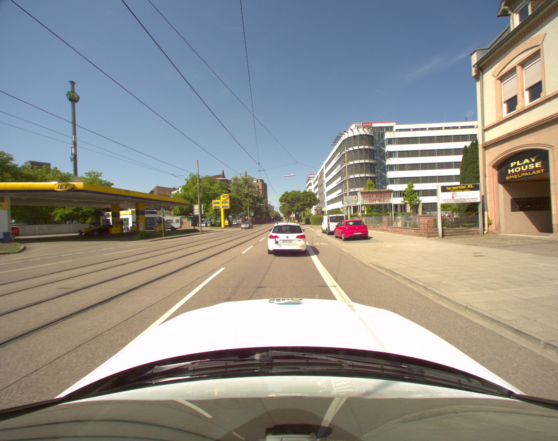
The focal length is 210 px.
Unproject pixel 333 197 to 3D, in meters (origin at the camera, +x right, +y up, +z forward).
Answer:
(14.97, 6.27, 61.71)

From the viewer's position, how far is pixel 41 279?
20.3ft

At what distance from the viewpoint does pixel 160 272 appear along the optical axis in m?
6.54

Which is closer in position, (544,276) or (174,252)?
(544,276)

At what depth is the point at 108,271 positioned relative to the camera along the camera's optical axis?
703 cm

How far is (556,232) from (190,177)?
77967 millimetres

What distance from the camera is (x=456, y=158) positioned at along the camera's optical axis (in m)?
13.1

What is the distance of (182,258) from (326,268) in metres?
5.99

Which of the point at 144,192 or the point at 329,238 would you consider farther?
the point at 144,192

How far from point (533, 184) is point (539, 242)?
321cm

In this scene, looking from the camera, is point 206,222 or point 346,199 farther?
point 206,222

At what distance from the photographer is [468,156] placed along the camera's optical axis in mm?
12711

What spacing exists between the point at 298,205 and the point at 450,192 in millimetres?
38721

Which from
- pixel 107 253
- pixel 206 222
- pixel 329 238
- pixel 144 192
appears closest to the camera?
pixel 107 253

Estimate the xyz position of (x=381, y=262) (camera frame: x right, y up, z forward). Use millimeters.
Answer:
(3199, -1396, 6804)

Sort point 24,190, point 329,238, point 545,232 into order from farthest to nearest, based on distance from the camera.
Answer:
point 24,190
point 329,238
point 545,232

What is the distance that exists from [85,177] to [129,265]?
7034 cm

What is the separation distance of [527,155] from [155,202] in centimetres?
3944

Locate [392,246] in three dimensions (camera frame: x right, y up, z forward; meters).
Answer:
(5.24, -1.29, 10.03)

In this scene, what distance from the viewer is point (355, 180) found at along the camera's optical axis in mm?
47110

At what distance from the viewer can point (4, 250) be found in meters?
13.6

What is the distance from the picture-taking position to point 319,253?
30.8 feet

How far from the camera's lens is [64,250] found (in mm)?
15099
